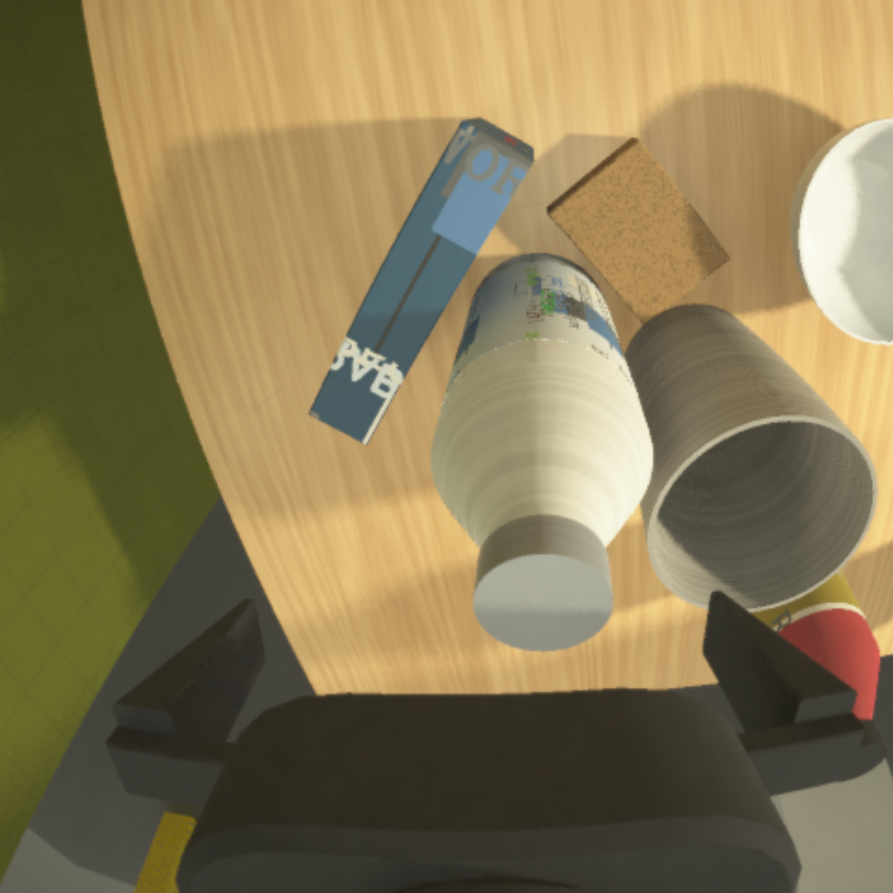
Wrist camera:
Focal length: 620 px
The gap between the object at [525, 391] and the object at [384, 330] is 1.2 cm.
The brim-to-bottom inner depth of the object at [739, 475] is 11.7 cm.
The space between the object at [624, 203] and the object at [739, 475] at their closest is 0.5 cm.
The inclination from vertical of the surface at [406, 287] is 90 deg.
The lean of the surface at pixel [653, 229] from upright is 90 deg.
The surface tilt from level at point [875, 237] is 0 deg.
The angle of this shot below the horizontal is 58 deg.
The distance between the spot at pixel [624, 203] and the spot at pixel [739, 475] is 13.1 cm.
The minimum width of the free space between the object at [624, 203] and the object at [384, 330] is 1.9 cm.
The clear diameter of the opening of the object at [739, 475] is 7.8 cm.
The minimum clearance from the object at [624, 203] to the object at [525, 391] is 0.5 cm.
